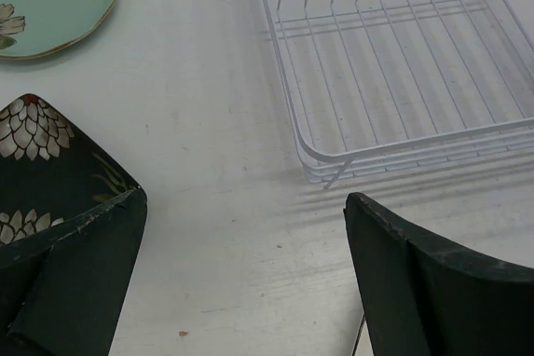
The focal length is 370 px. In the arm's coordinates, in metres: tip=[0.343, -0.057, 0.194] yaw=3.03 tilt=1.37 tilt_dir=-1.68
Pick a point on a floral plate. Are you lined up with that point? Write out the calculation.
Floral plate: at (21, 157)
Going straight down, the gripper lands at: (251, 278)
Gap right in the picture ≈ -0.227 m
Gap up in the picture ≈ 0.110 m
Picture right, in the arm's axes = (cos(yaw), sin(yaw)) = (cos(3.03), sin(3.03)) = (-0.994, 0.111)
Picture up, in the arm's axes = (-sin(yaw), cos(yaw)) = (-0.111, -0.994)
Move = gap right × picture right + gap up × picture up = -0.227 × (-0.994, 0.111) + 0.110 × (-0.111, -0.994) = (0.213, -0.135) m
Goal = tip + move = (0.343, -0.057) + (0.213, -0.135) = (0.556, -0.192) m
Length of the move = √(0.213² + (-0.135)²) = 0.252 m
Lined up (within 0.02 m)? 0.252 ≥ 0.02, so no
